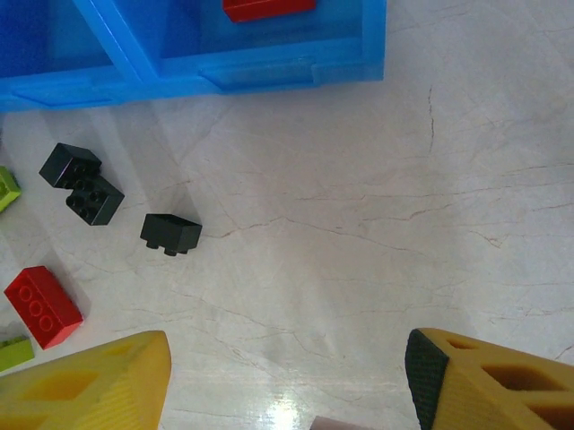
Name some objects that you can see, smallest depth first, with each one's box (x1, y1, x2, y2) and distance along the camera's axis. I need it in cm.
1. black toy brick: [141, 214, 202, 256]; 25.1 cm
2. black toy brick: [39, 143, 101, 189]; 27.5 cm
3. black toy brick: [65, 176, 124, 226]; 27.8 cm
4. red toy brick: [4, 266, 83, 349]; 29.3 cm
5. blue plastic bin: [0, 0, 386, 111]; 31.3 cm

